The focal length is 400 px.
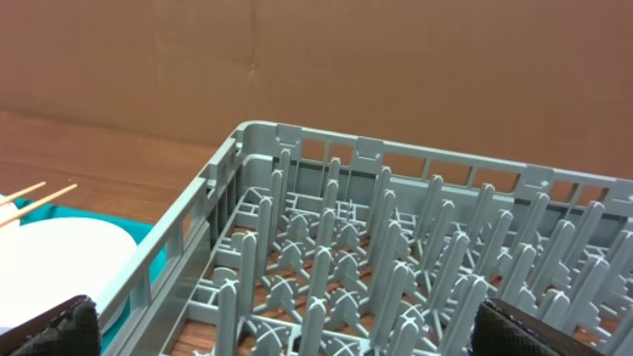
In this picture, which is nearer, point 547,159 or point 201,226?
point 201,226

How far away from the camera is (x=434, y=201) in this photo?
1.491 ft

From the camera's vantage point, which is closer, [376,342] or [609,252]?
[376,342]

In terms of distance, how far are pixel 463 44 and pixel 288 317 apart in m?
0.423

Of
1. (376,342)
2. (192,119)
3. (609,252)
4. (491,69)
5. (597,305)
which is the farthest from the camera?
(192,119)

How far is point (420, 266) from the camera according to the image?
40.2cm

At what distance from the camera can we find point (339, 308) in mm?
321

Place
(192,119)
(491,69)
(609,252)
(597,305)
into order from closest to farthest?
(597,305), (609,252), (491,69), (192,119)

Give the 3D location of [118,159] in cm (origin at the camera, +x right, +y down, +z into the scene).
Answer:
(-28.4, -2.6, 54.2)

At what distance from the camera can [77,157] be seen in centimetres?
53.1

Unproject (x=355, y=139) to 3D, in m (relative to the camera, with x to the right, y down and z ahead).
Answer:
(0.043, -0.044, 0.454)

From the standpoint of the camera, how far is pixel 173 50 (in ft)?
1.872

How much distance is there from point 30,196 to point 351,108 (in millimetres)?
431

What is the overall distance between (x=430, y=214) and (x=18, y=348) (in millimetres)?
429

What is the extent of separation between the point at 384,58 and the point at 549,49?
0.209 meters

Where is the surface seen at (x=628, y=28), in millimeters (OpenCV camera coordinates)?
(386, -186, 516)

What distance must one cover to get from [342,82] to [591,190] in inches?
12.87

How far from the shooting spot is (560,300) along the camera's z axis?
311 mm

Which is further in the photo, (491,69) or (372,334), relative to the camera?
(491,69)

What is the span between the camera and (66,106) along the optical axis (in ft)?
2.050

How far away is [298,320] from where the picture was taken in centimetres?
31.5

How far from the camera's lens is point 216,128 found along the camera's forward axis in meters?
0.616

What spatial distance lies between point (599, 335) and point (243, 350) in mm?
309
